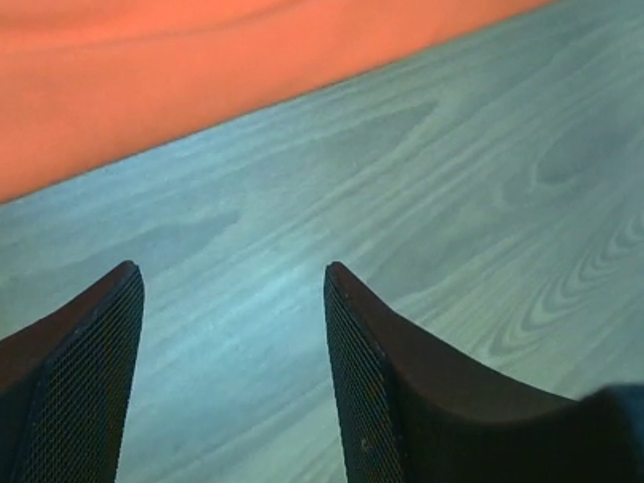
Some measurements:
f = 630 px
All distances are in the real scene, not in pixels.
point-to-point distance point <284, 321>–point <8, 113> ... 0.142 metres.
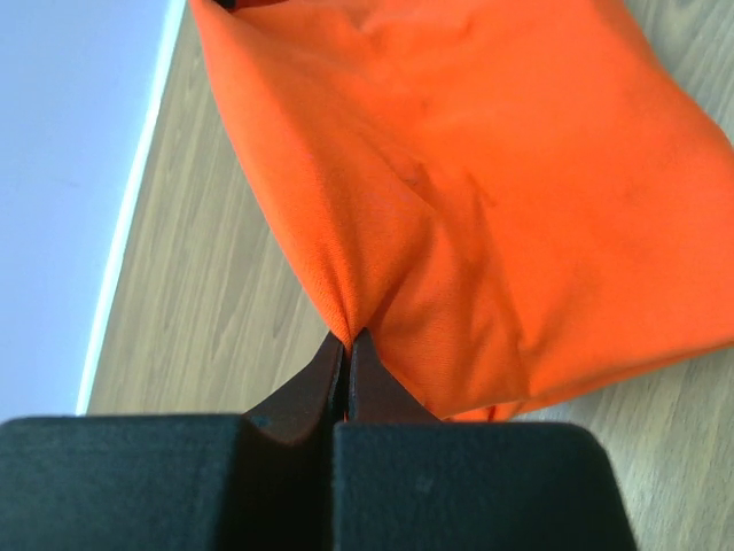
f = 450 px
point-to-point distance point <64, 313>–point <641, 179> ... 0.630 metres.
